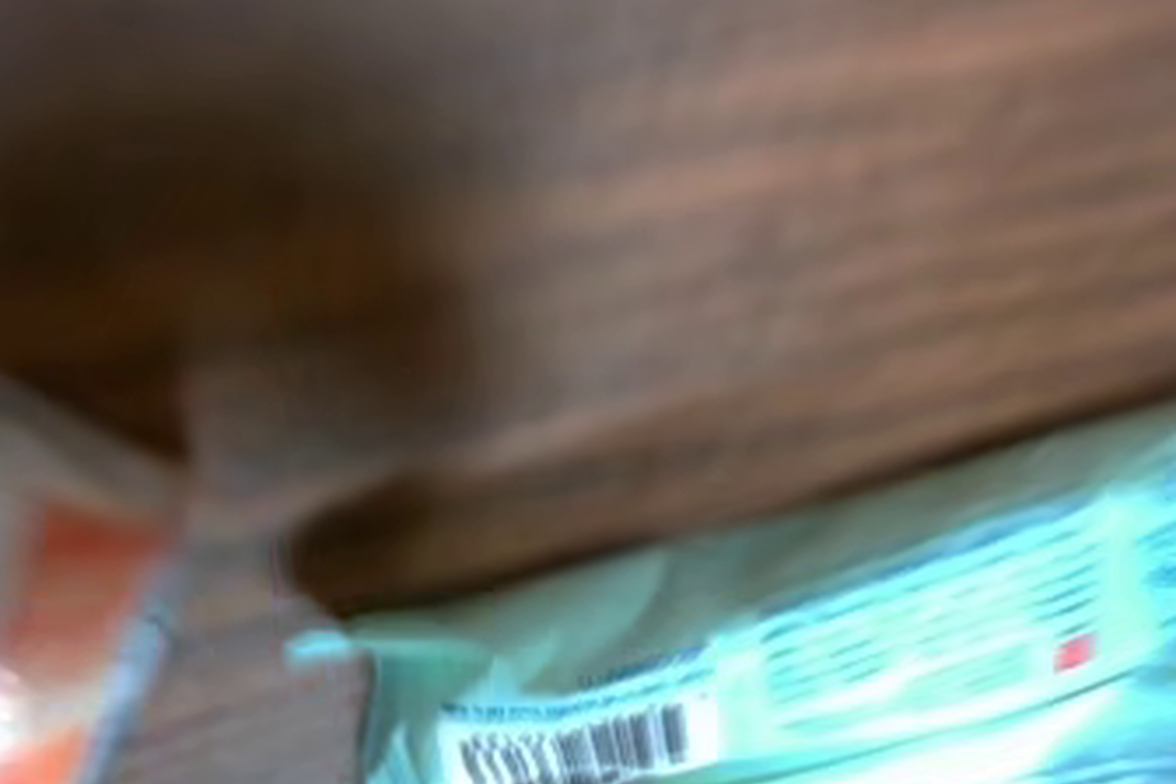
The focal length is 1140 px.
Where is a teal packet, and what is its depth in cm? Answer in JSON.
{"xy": [946, 694], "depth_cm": 12.8}
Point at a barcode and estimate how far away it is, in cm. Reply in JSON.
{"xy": [551, 764], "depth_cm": 11.8}
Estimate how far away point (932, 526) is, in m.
0.125
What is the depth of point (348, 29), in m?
0.100
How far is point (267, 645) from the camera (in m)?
0.119
